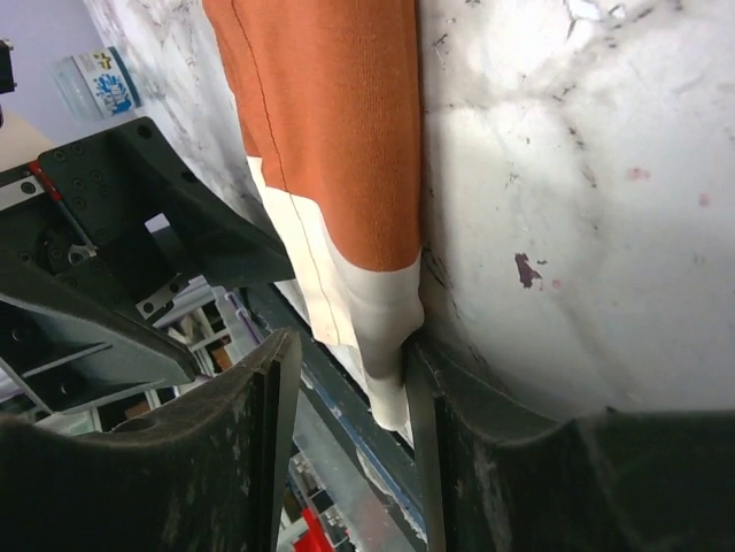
which nearer point column 98, row 168 vs point column 493, row 32: point column 493, row 32
point column 208, row 250 distance to camera: 24.4 cm
point column 372, row 37 depth from viewpoint: 8.0 cm
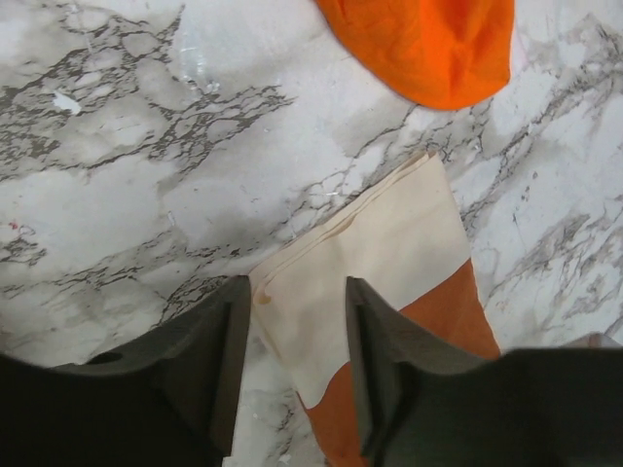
which nearer point column 539, row 282 vs point column 198, row 275: point column 198, row 275
point column 278, row 85 distance to camera: 17.6 cm
point column 217, row 383 depth from viewpoint: 10.4 cm
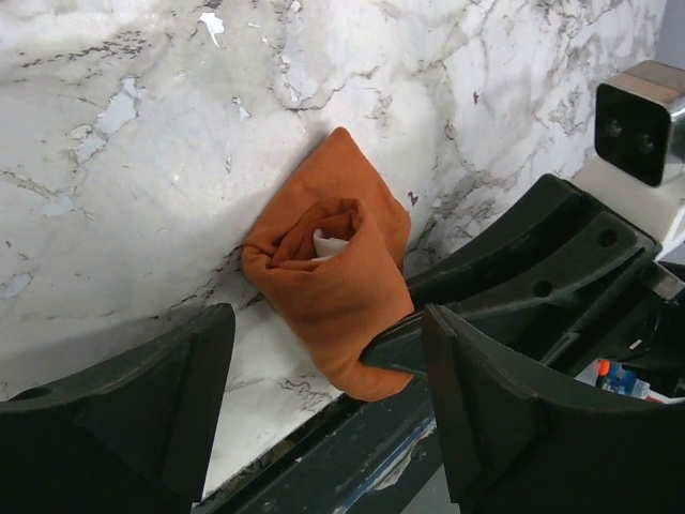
which nearer point column 573, row 92 vs point column 491, row 463: point column 491, row 463
point column 141, row 393 distance to camera: 8.2 cm
point column 25, row 157 depth from viewpoint: 10.6 cm
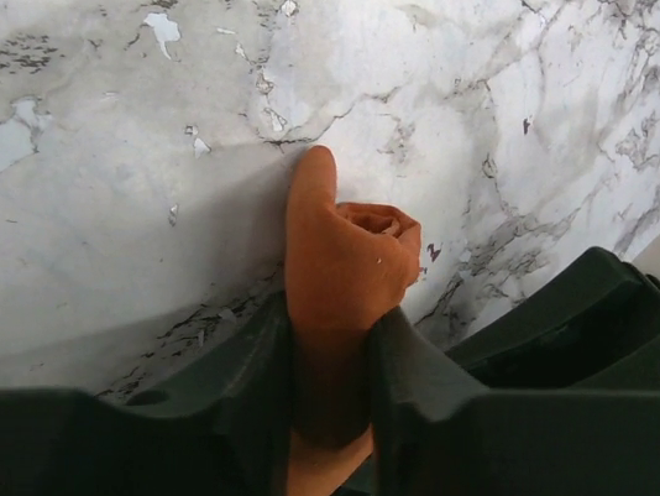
which nearer point column 163, row 433 vs point column 119, row 36: point column 163, row 433
point column 48, row 118 distance to camera: 10.1 cm
point column 35, row 110 depth from viewpoint: 9.9 cm
